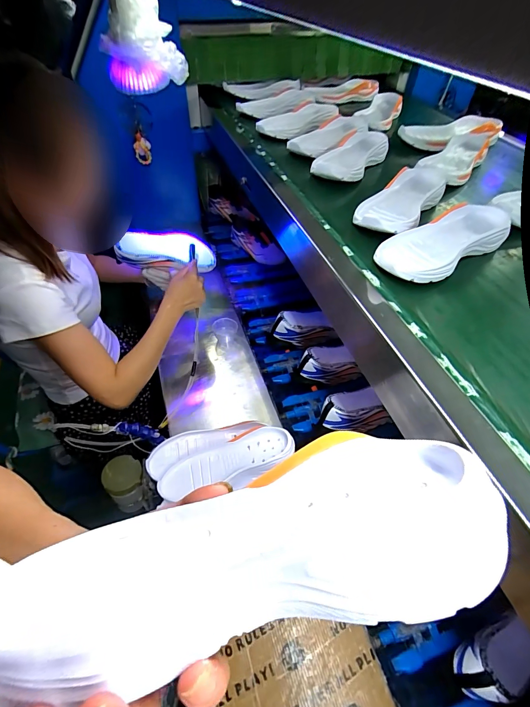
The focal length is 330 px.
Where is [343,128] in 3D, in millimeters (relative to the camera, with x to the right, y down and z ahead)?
(194, -555, 821)

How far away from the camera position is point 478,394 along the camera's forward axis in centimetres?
32.8

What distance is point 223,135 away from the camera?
3.428ft

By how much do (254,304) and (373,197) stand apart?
1.657 feet

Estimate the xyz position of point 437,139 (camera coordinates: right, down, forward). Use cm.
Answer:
(41.3, -51.3, 79.8)

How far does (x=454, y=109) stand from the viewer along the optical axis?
1.179m

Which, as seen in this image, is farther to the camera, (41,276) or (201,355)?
(201,355)

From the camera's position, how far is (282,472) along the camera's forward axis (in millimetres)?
194

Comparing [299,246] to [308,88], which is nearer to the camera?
[299,246]

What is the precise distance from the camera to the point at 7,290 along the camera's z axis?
0.524m

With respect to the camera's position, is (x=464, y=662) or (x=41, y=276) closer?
(x=464, y=662)

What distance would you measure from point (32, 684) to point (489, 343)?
44.9 cm

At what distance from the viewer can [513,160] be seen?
79.1cm

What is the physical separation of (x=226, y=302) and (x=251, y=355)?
0.733 ft

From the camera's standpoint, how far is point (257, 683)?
1.504 feet

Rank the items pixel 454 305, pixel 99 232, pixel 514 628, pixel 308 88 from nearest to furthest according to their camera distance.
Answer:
pixel 454 305
pixel 514 628
pixel 99 232
pixel 308 88

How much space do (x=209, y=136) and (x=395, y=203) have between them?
0.780 m

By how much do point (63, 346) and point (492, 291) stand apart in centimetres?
68.1

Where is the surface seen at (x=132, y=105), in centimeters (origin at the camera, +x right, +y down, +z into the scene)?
(-38.5, -72.4, 96.8)

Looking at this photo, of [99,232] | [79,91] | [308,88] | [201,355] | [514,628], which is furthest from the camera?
[308,88]

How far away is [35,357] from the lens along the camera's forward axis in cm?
67.8

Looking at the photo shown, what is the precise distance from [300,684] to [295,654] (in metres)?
0.031

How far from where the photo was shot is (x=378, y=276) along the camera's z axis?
44.8 cm
